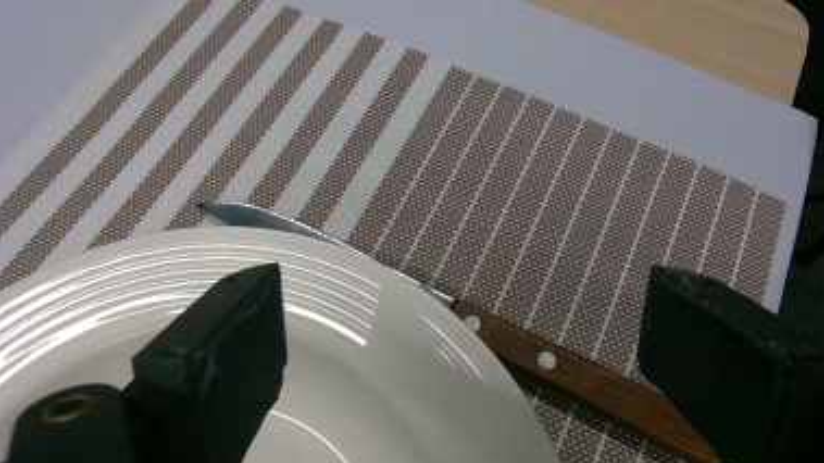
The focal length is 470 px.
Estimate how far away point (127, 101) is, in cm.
20.9
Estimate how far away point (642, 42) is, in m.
0.245
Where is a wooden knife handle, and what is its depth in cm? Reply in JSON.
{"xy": [596, 385], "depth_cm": 15.3}
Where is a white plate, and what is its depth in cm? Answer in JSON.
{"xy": [403, 438], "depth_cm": 13.6}
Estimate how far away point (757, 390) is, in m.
0.066
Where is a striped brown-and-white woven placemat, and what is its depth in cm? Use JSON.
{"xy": [253, 103], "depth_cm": 20.8}
